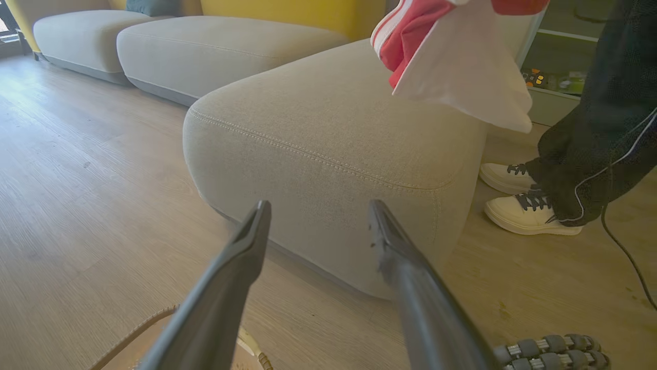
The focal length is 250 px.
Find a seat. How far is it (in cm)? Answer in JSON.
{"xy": [318, 129], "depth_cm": 40.1}
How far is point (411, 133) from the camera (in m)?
0.387
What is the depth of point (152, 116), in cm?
121.2
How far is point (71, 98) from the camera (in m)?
1.369
